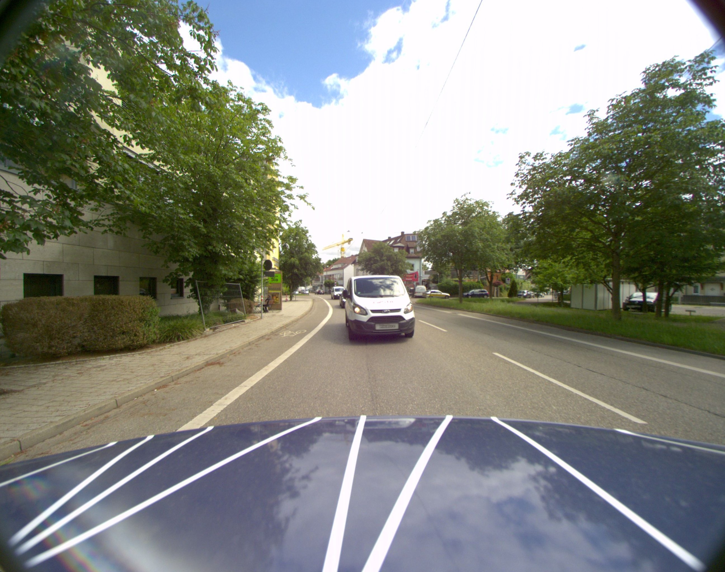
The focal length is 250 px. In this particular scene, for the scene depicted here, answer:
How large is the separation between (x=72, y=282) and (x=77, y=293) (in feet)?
1.08

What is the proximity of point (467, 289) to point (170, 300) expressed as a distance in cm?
3883

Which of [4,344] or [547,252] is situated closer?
[4,344]

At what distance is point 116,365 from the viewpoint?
234 inches

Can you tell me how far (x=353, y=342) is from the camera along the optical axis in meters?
7.61

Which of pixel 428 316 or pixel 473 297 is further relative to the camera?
pixel 473 297

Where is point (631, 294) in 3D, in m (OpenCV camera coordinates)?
(21.98, 0.46, 20.87)

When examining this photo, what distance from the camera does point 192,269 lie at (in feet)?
30.7

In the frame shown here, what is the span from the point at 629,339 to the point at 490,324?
4.48 m

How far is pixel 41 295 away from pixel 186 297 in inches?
207

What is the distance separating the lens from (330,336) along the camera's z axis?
29.8ft

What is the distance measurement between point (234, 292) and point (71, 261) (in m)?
7.61

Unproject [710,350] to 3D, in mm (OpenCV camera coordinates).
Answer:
(8277, 1474, 6085)

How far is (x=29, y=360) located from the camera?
5.30 m

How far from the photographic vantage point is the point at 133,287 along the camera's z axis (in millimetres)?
9146

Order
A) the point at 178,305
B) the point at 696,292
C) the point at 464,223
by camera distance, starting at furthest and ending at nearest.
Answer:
the point at 696,292
the point at 464,223
the point at 178,305

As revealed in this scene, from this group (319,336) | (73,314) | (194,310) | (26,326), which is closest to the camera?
(26,326)

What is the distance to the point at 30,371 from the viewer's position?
5378 millimetres

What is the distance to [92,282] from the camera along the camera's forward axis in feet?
26.0

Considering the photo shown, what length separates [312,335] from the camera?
9406 mm

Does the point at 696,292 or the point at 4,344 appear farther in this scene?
the point at 696,292

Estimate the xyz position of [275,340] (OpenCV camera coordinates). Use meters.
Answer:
(-3.15, 1.83, 9.05)

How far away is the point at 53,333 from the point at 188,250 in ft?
10.9
